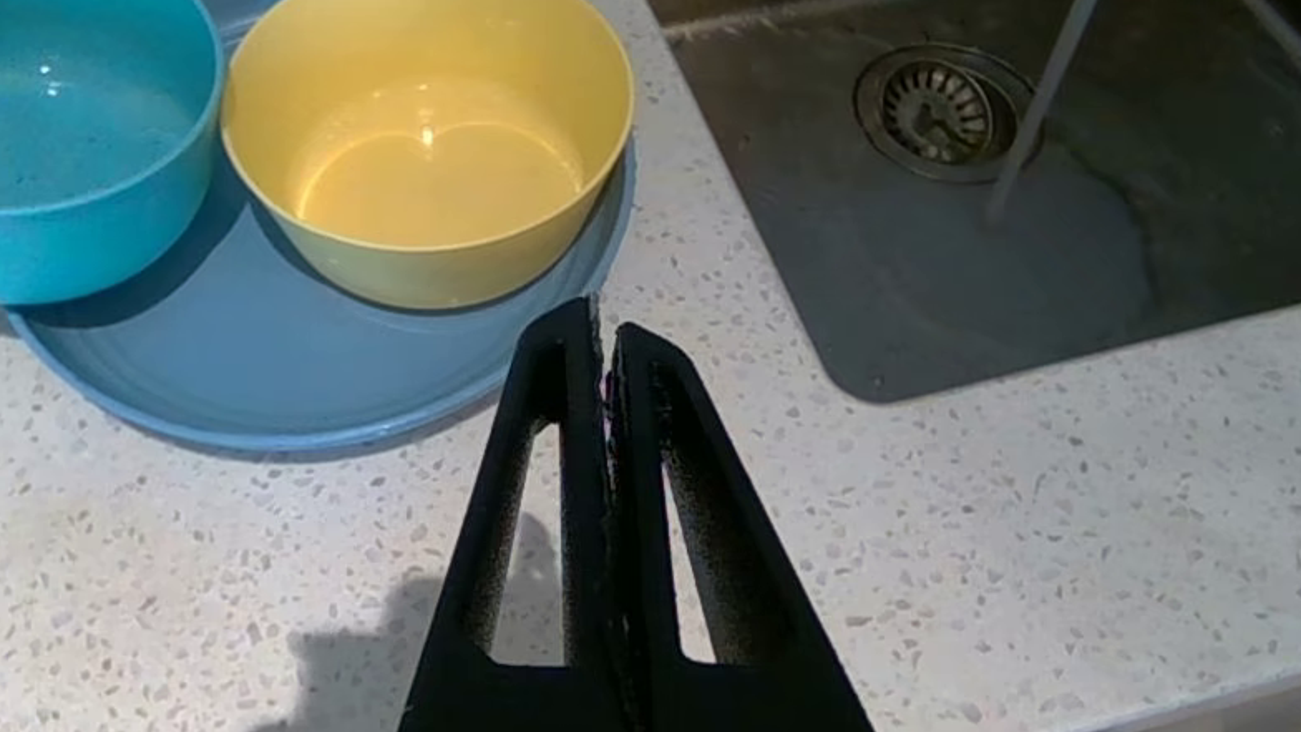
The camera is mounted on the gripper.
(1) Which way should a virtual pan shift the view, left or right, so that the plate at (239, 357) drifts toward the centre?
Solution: left
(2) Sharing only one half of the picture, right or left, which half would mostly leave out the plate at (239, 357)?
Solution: right
